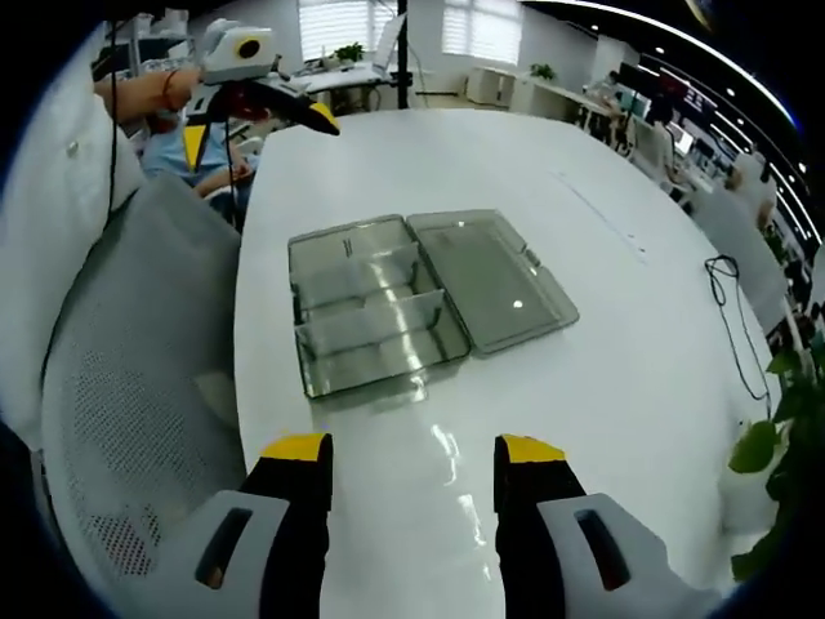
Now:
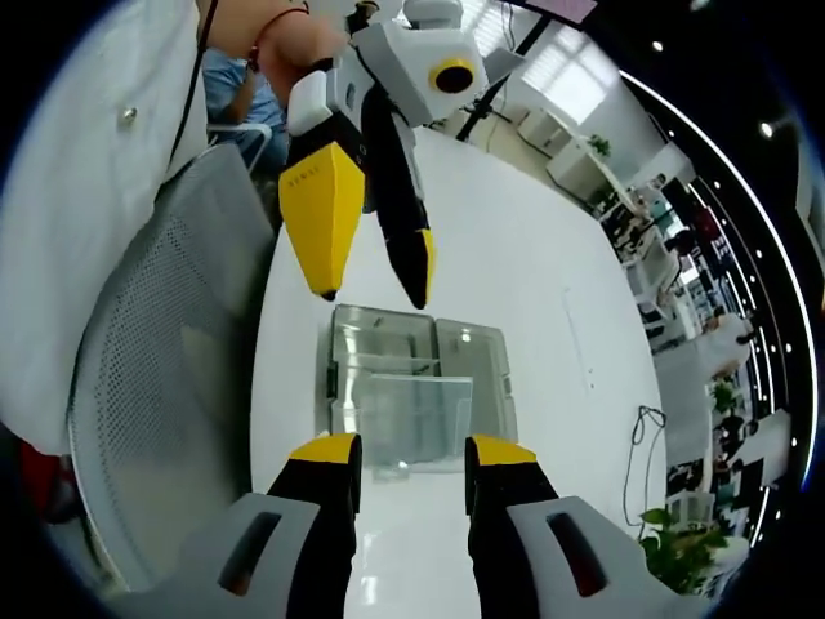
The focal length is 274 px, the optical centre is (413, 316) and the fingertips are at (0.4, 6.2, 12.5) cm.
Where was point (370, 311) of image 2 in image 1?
[329, 235]
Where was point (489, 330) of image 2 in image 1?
[479, 213]
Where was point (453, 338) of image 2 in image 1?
[438, 232]
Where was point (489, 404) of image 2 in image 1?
[516, 283]
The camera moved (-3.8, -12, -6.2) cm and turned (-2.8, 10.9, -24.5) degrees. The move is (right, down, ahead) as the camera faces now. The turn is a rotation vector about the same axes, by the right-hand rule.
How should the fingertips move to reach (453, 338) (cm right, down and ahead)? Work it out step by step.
In image 1: (438, 232)
Lens distortion: small
Corrected for the turn = (438, 232) rotated by (2.8, -10.9, 24.5) degrees = (423, 226)
Shift in y = 226 − 338 = -112 px
Pixels from centre = 226 − 316 = -90 px
Depth = (focal length × move down − pixels from centre × move ahead) / shift = (274 × (-12) − (-90) × (-6.2)) / (-112) = (-3288 − 558) / (-112) = -3846 / (-112) = 34.3 cm
Right of the camera ≈ 5.1 cm
Down from the camera ≈ 2.9 cm
From the fingertips = (right, down, depth) − fingertips = (5.1, 2.9, 34.3) − (0.4, 6.2, 12.5) = (4.7, -3.3, 21.8) cm
Would closing now pinch that exact spot? no
